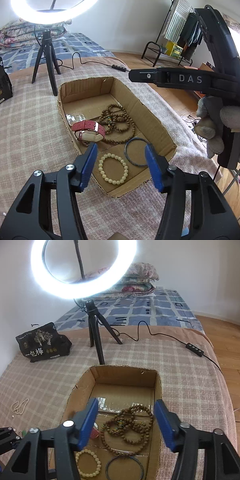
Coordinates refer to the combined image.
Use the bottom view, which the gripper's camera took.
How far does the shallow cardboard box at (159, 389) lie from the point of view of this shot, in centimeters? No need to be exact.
~23 cm

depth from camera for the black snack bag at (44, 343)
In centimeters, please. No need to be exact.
~41 cm

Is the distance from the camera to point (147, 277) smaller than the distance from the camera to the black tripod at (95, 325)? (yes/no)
no

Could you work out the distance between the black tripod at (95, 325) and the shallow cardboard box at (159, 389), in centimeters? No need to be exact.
~24 cm

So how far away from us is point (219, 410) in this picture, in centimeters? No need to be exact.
~20 cm

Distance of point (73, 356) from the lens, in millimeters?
~442 mm

